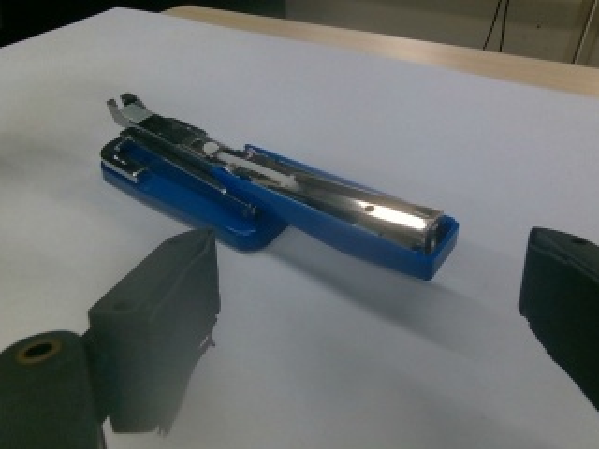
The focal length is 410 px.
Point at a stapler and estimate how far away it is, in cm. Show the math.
Location: (281, 193)
Endpoints: (251, 250), (286, 157)
Size in pixels = √((286 − 251)² + (250 − 157)²) = 99 px
True size ≈ 4.6 cm
Distance = focal length × true size ÷ size in pixels = 410 × 4.6 ÷ 99 = 19.1 cm
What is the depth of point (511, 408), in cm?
13.2
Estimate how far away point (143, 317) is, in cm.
6.4
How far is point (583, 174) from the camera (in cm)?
21.5
